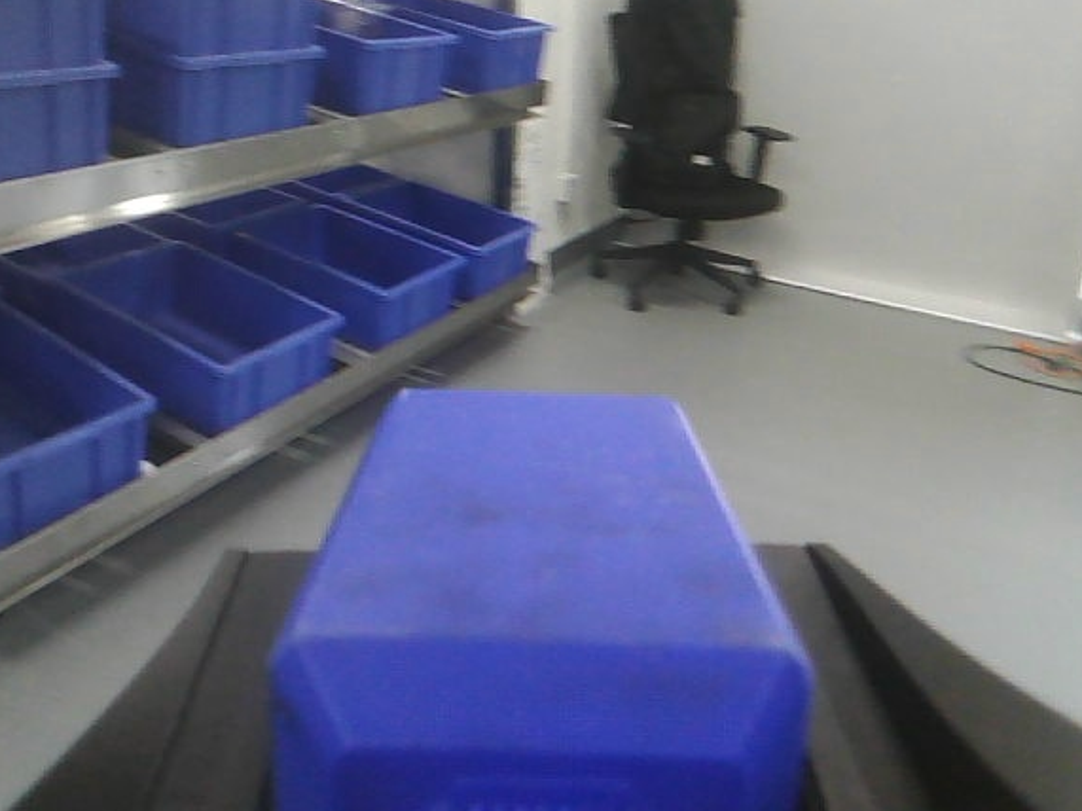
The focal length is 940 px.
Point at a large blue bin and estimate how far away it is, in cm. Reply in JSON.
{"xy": [537, 643], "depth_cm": 7.3}
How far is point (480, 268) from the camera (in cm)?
239.7
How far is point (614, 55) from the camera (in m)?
3.03
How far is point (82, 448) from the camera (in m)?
1.47
